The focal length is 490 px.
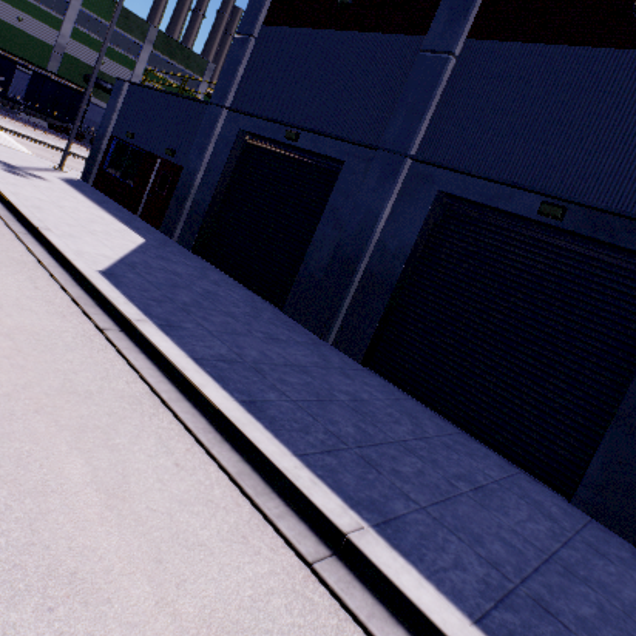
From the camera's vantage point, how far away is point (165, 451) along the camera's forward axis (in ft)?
18.4

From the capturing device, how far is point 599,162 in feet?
29.2

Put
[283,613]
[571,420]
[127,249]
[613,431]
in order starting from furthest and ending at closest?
[127,249]
[571,420]
[613,431]
[283,613]

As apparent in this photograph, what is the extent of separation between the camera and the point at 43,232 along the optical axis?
36.1ft

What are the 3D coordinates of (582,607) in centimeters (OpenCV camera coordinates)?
(289, 312, 564)

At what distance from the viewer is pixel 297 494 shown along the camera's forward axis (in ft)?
18.1

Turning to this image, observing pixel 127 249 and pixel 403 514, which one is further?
pixel 127 249

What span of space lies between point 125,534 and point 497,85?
10664 mm

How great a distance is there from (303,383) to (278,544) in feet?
12.8

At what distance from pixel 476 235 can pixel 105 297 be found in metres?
7.59

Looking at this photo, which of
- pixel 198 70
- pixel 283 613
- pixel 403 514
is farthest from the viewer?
pixel 198 70

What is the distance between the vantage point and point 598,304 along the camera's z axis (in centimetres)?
901

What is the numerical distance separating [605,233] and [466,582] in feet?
21.7

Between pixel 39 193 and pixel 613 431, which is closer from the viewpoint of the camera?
pixel 613 431

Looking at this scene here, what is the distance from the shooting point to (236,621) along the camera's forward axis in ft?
13.0

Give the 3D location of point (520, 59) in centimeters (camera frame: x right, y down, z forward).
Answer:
(435, -555, 1002)

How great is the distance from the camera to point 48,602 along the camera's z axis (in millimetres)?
3467

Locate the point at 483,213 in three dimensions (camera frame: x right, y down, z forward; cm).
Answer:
(366, -233, 1063)

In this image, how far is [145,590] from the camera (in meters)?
3.87

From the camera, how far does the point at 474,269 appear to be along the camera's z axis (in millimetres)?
10591

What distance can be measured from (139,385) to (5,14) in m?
54.2

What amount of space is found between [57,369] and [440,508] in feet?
16.7
